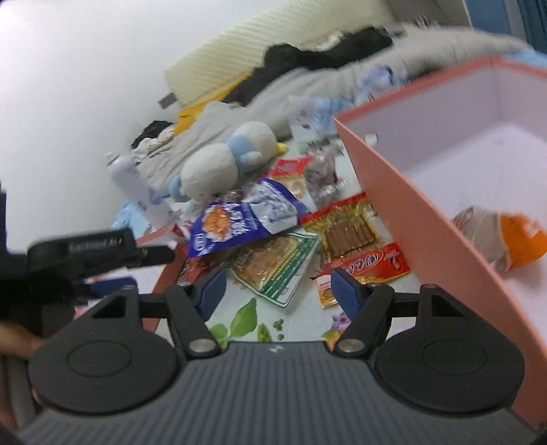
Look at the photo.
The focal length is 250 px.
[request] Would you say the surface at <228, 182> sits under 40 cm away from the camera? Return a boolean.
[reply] false
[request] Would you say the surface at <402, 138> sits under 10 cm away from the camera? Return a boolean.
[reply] false
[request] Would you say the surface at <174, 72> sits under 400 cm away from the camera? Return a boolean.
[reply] true
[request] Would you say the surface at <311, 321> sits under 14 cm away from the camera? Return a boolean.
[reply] false
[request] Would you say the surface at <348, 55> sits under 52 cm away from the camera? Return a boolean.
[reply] false
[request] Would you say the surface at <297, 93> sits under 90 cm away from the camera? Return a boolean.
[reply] true
